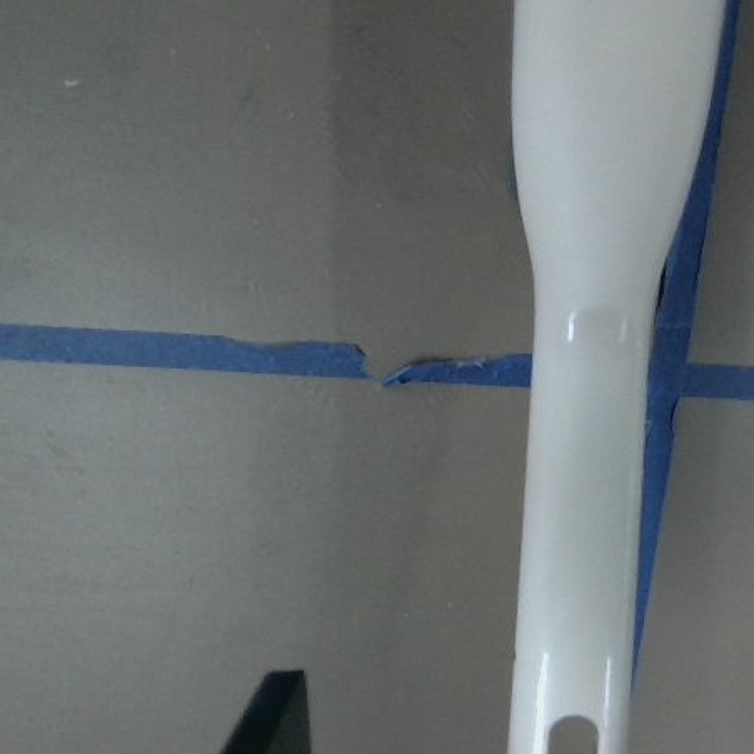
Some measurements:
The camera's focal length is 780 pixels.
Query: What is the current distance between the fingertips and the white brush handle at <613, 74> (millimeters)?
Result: 121
